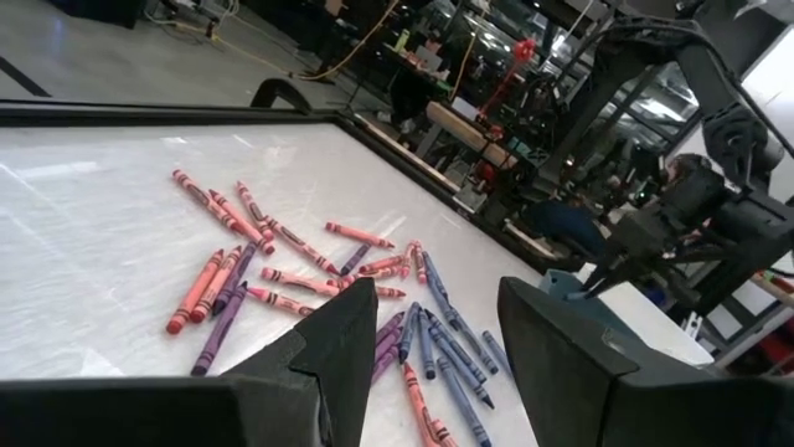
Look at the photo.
The up/down move of the end effector in its own frame that lines it up with the purple crayon seen at x=211, y=349 is 9.2 cm down.
Centering the tool tip on the purple crayon seen at x=211, y=349 calls for a sideways translation of 12.0 cm left.
The gap from the gripper tips to the blue crayon seen at x=444, y=366 is around 26.3 cm.
In the gripper's forward direction, the gap from the tips to the purple crayon seen at x=211, y=349 measures 9.6 cm.
